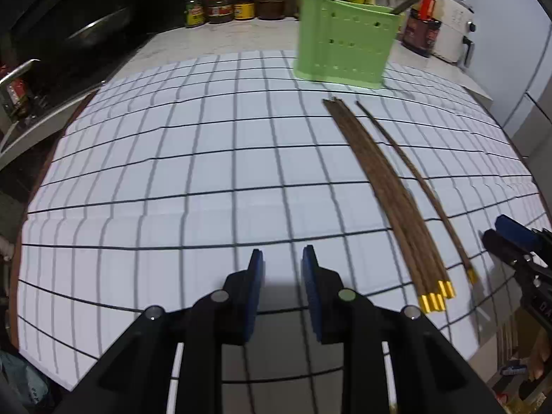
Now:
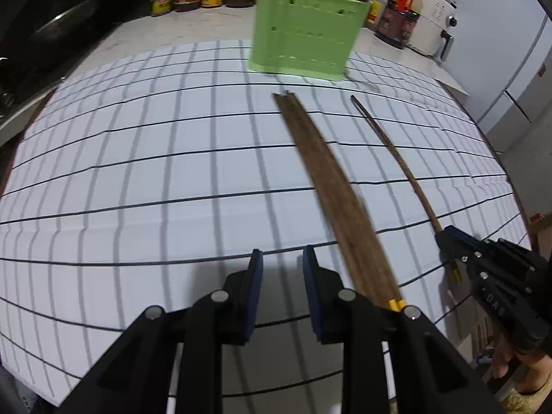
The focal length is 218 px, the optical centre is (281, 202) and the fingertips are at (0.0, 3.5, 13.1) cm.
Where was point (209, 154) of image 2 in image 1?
[269, 151]
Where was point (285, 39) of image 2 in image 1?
[328, 49]
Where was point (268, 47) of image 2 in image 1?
[314, 57]
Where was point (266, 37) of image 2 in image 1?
[312, 48]
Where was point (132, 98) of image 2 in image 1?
[188, 98]
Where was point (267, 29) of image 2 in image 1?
[312, 40]
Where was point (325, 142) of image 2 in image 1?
[374, 142]
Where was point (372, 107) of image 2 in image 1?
[409, 113]
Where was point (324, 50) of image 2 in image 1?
[363, 60]
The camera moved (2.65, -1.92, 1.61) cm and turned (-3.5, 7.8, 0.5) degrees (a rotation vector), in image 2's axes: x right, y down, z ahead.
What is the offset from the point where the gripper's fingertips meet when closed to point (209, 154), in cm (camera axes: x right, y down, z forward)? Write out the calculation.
Same point in image 1: (269, 151)
Lens distortion: too large to triangulate
Estimated depth ~ 17.6 cm
Right of the camera ~ -6.2 cm
Down from the camera ~ -4.1 cm
From the fingertips = (right, down, depth) - fingertips = (-6.2, -4.1, 17.6) - (0.0, 3.5, 13.1) = (-6.2, -7.6, 4.5) cm
Is that point where the fingertips would close? no
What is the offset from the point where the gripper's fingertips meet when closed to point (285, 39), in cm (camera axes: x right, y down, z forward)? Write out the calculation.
Same point in image 1: (328, 49)
Lens distortion: too large to triangulate
Estimated depth ~ 21.3 cm
Right of the camera ~ 0.4 cm
Down from the camera ~ -20.2 cm
From the fingertips = (right, down, depth) - fingertips = (0.4, -20.2, 21.3) - (0.0, 3.5, 13.1) = (0.4, -23.7, 8.2) cm
Is that point where the fingertips would close? no
